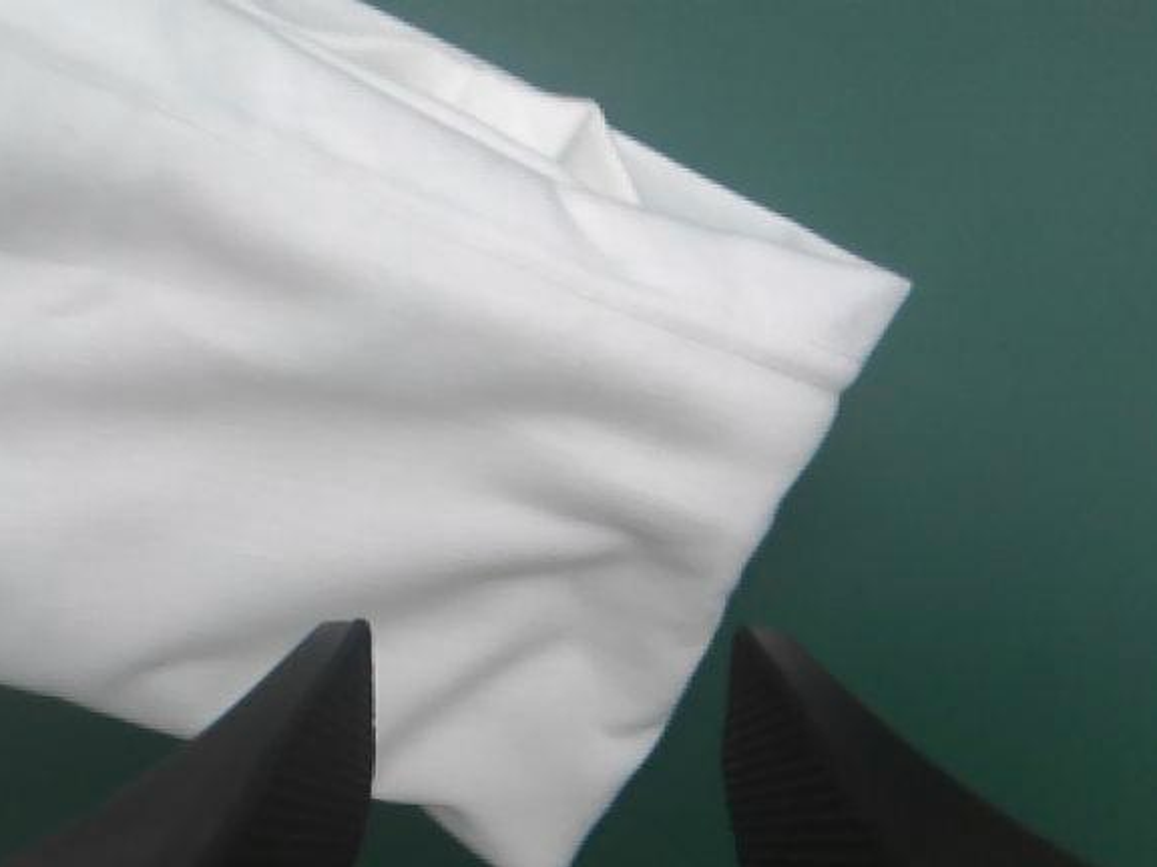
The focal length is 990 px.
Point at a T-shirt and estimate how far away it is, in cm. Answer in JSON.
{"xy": [300, 340], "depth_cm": 21.0}
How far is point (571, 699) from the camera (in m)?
0.22
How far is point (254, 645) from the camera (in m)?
0.22
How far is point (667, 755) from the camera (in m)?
0.22
